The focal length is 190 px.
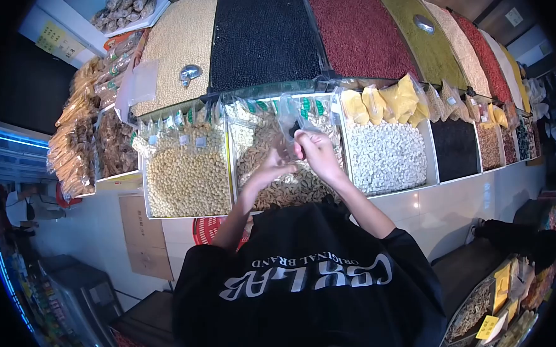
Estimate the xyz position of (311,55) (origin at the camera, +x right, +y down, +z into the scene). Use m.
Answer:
(0.118, -0.420, 0.588)

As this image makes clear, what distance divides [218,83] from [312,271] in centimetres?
63.0

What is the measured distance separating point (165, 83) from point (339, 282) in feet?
2.70

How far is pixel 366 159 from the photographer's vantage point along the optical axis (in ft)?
2.27

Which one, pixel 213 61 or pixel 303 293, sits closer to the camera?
pixel 303 293

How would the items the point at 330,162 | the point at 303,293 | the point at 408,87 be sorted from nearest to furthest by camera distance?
the point at 303,293 → the point at 330,162 → the point at 408,87

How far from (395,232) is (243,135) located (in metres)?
0.53

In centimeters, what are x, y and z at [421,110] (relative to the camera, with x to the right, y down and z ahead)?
(57.0, -25.2, 58.1)

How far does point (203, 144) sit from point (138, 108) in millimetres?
372

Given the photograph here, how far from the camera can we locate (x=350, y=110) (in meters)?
0.65

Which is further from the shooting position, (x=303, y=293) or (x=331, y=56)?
(x=331, y=56)

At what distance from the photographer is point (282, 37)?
0.58 m

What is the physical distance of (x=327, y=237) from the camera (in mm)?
342

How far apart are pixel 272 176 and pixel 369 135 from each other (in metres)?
0.46

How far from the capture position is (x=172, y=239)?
1.62 m

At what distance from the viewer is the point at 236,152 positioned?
72.8 cm

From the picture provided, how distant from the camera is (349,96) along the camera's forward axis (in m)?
0.65

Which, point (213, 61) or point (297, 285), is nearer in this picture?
point (297, 285)

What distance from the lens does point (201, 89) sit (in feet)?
2.05

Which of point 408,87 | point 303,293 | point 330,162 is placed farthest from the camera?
point 408,87

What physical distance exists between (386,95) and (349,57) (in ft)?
0.65

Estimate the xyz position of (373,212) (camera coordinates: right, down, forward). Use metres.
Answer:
(0.188, 0.076, 0.343)

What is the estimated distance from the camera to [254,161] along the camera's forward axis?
2.295ft
